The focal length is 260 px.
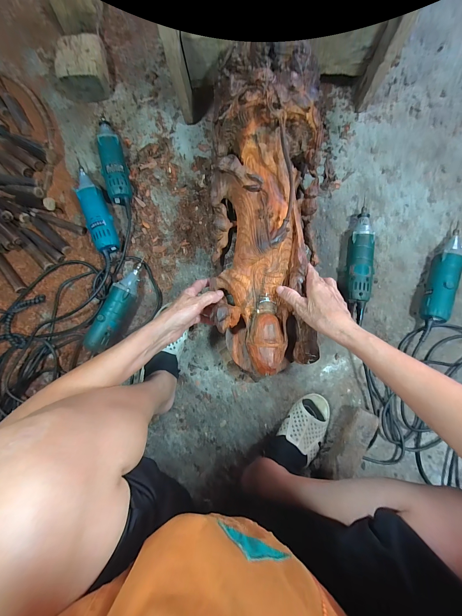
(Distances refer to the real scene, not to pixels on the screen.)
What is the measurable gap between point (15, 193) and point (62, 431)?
0.684 metres

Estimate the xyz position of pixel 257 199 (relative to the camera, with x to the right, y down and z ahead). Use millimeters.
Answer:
(44, -184, 440)

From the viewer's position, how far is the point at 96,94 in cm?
63.6

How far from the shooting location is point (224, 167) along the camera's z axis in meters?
0.462

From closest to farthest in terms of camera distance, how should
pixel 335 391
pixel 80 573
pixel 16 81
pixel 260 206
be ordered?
pixel 80 573 → pixel 260 206 → pixel 335 391 → pixel 16 81

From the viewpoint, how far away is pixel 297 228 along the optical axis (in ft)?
1.502

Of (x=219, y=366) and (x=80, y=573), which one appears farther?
(x=219, y=366)

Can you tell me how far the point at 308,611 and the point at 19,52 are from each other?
1185mm

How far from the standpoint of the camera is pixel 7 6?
2.243ft

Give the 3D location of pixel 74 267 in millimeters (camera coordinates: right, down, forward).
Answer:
(-366, -94, 608)

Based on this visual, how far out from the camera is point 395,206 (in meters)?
0.604

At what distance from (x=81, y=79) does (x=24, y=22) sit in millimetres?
312

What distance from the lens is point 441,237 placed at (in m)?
0.590

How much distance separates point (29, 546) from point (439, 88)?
101.7cm

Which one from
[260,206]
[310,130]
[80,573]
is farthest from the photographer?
[310,130]

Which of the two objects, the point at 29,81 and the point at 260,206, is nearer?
the point at 260,206

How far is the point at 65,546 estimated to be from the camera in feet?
0.507

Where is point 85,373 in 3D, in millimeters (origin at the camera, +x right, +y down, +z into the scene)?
(-199, 90, 357)

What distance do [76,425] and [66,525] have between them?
0.064m

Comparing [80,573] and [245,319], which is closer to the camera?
[80,573]

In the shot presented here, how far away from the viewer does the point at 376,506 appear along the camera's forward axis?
0.273 metres

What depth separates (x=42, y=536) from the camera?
14.6 cm

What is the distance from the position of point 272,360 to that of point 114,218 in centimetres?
49.3
